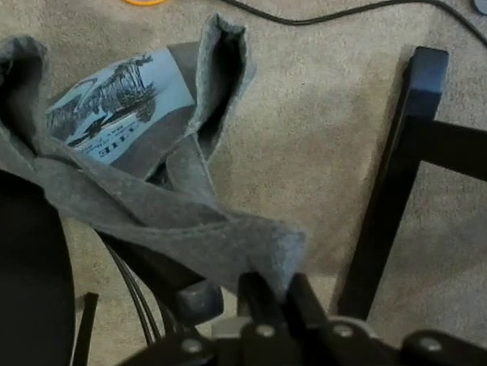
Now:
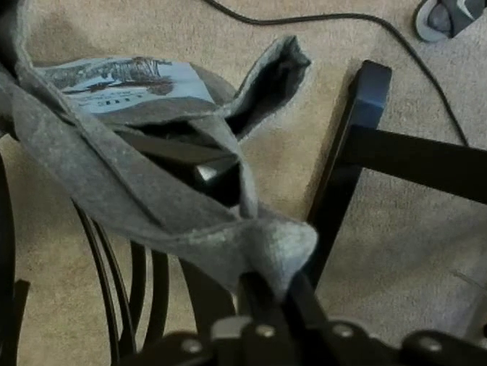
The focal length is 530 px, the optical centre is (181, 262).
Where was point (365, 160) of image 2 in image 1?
[418, 151]
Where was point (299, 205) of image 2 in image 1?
[358, 199]
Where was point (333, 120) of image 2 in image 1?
[388, 110]
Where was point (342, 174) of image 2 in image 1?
[400, 164]
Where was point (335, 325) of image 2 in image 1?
on the gripper
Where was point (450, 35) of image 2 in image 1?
out of view
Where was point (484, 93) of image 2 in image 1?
out of view
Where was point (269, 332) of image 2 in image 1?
on the gripper
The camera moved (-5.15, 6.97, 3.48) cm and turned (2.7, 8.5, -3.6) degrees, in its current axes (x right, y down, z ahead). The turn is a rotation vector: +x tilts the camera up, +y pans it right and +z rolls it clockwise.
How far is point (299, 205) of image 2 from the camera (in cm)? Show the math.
In image 1: (358, 199)
Lens distortion: small
With the camera's turn undone = (358, 199) rotated by (-2.7, -8.5, 3.6) degrees = (276, 234)
Disparity in y = 234 − 205 = 29 px
Pixels from centre = 234 − 262 = -28 px
Depth = (focal length × move down − pixels from centre × move ahead) / disparity = (530 × 6.97 − (-28) × 3.48) / 29 = (3694.1 − (-97.44)) / 29 = 3791.54 / 29 = 130.7 cm
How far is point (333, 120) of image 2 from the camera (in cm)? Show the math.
In image 1: (388, 110)
Lens distortion: small
With the camera's turn undone = (388, 110) rotated by (-2.7, -8.5, 3.6) degrees = (308, 153)
Disparity in y = 153 − 120 = 33 px
Pixels from centre = 153 − 262 = -109 px
Depth = (focal length × move down − pixels from centre × move ahead) / disparity = (530 × 6.97 − (-109) × 3.48) / 33 = (3694.1 − (-379.32)) / 33 = 4073.42 / 33 = 123.4 cm
